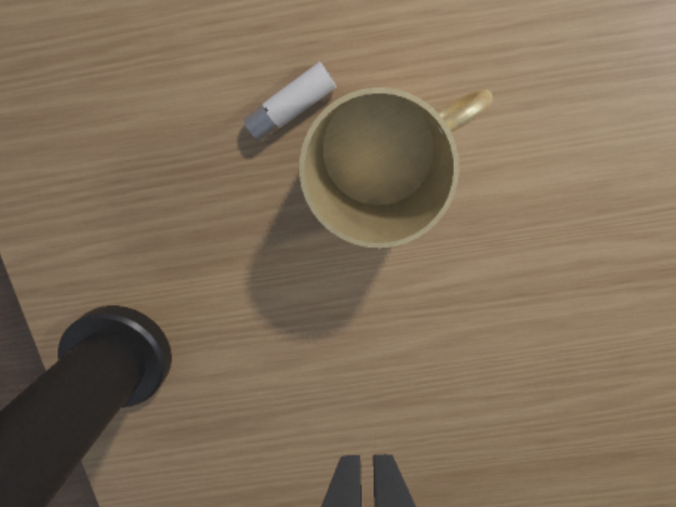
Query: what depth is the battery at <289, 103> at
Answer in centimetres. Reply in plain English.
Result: The battery at <289, 103> is at a depth of 36.7 cm.
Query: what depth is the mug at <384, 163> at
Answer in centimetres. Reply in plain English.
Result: The mug at <384, 163> is at a depth of 39.2 cm.
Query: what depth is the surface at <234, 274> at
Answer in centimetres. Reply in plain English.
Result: The surface at <234, 274> is at a depth of 43.3 cm.
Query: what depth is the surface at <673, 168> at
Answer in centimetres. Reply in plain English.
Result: The surface at <673, 168> is at a depth of 38.0 cm.
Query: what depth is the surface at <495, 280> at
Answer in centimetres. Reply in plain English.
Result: The surface at <495, 280> is at a depth of 41.8 cm.
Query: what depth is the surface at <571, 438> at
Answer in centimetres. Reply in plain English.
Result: The surface at <571, 438> is at a depth of 45.8 cm.
